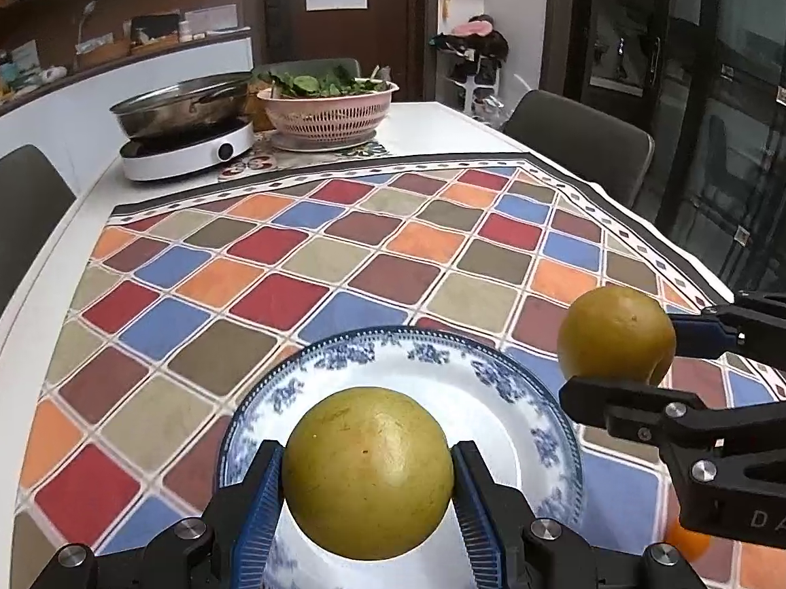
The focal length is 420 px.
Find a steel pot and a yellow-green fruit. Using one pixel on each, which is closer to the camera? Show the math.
Steel pot: pixel (196, 104), depth ≈ 52.4 cm
Yellow-green fruit: pixel (366, 463), depth ≈ 9.3 cm
Comparison: 9.3 < 52.4
Closer to the camera: yellow-green fruit
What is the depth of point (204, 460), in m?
0.247
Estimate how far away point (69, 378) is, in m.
0.295
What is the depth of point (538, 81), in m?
1.537
